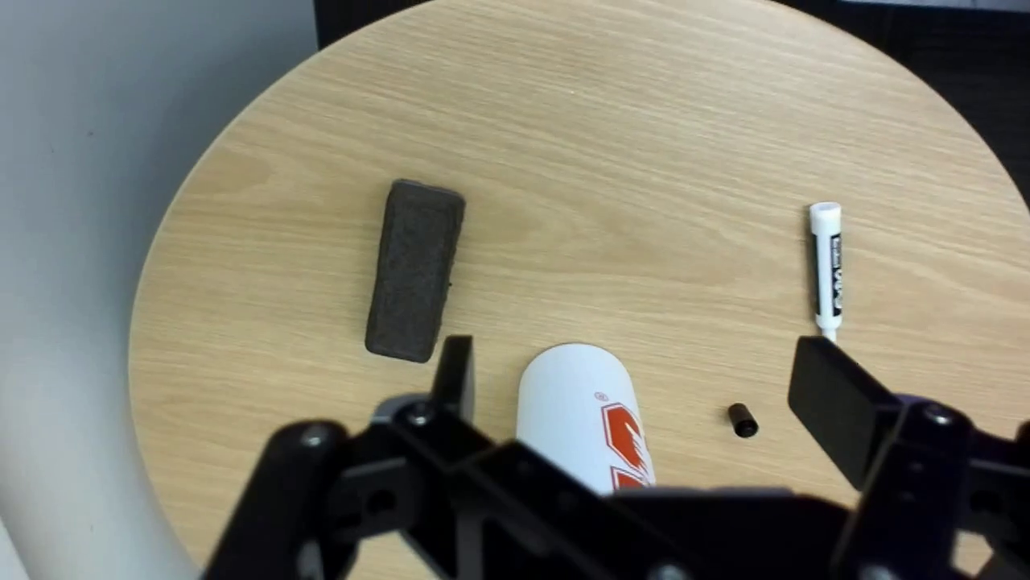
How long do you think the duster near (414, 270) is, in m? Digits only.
0.129
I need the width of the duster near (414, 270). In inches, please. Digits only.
2.0
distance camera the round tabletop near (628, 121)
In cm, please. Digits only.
38.7
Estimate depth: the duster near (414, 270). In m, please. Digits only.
0.405
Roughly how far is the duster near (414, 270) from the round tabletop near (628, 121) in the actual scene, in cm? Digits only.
17.4
